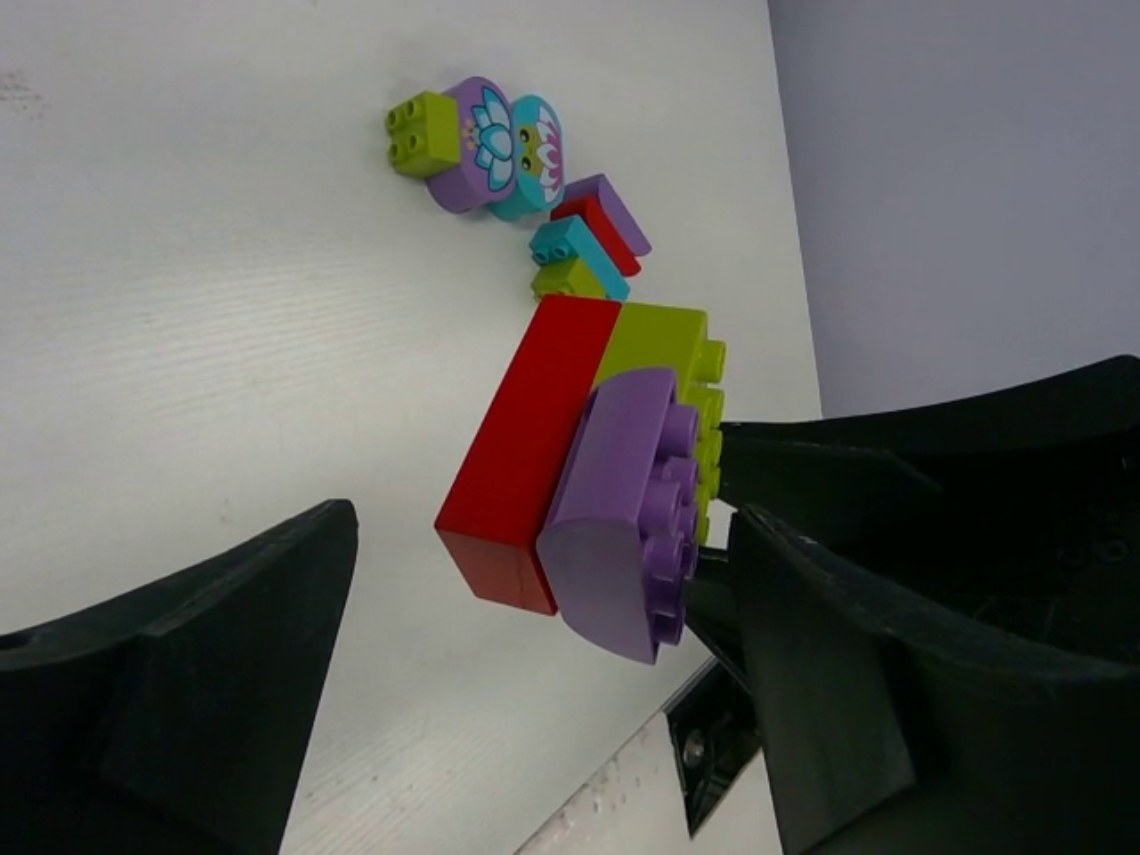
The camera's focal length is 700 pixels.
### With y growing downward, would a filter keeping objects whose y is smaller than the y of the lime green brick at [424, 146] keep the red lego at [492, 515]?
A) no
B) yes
A

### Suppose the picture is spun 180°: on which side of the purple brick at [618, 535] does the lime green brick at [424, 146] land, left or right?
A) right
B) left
A

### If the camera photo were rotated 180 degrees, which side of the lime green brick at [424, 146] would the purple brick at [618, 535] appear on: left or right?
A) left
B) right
A

